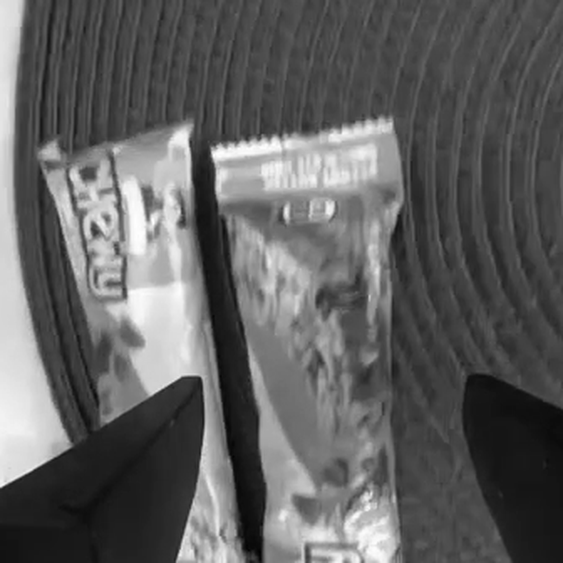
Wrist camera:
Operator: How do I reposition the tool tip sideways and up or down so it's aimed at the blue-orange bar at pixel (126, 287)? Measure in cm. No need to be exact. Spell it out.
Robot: Left: five centimetres, up: one centimetre.
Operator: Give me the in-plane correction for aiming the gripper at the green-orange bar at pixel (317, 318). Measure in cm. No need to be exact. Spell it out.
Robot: Left: zero centimetres, up: one centimetre.
